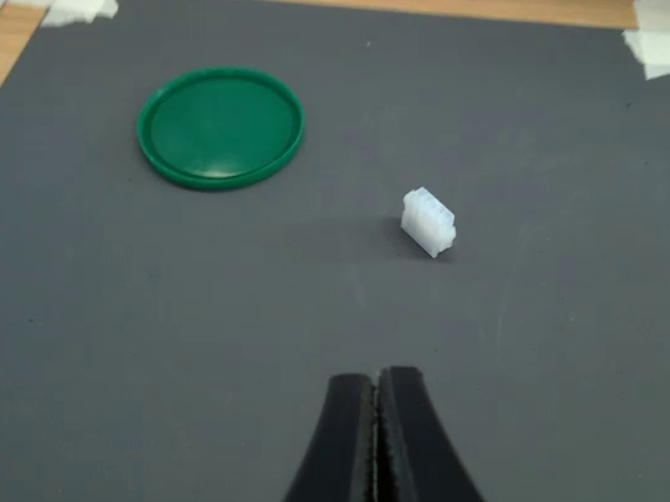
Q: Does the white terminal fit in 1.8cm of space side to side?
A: No.
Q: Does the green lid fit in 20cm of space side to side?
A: Yes.
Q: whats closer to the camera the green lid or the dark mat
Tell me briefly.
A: The dark mat sits closer.
